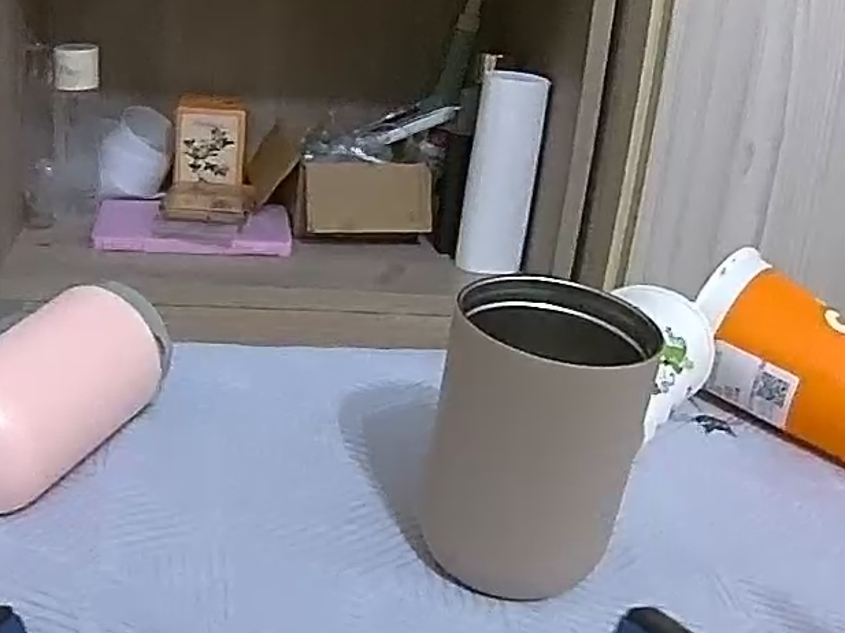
- If the pink tumbler were knocked directly away from the taupe metal cup at 552,367, would it slide toward the right or left edge of the picture?
- left
- Which direction word would guide someone correctly about where the taupe metal cup at 552,367 is relative to the orange cup at 811,373, right or left?
- left
- To push the pink tumbler toward the orange cup at 811,373, which side of the pink tumbler does my hand go on, left or right, from the camera's view?
- left
